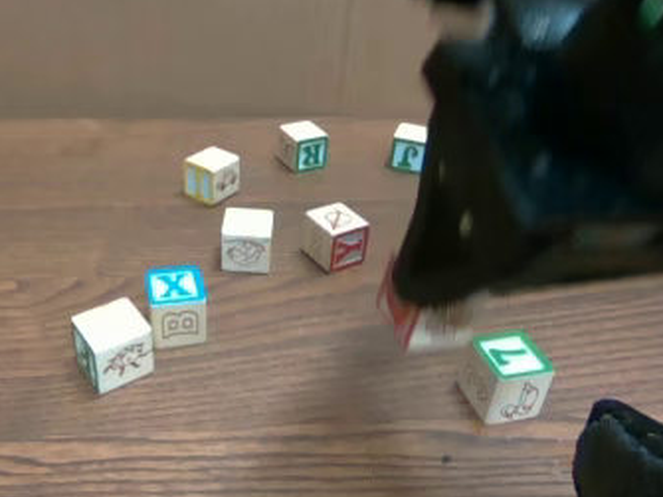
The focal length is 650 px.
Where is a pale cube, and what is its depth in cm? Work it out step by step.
Location: (505, 371)
Endpoints: (460, 384), (554, 369)
Span in the image = sqrt((554 - 460)^2 + (384 - 369)^2) = 95 px
Real span ≈ 4.4 cm
Distance from the camera = focal length * real span / span in the image = 650 * 4.4 / 95 = 30.1 cm
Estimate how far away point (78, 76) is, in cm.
60.4
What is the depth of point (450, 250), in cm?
22.3
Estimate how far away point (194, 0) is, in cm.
57.1
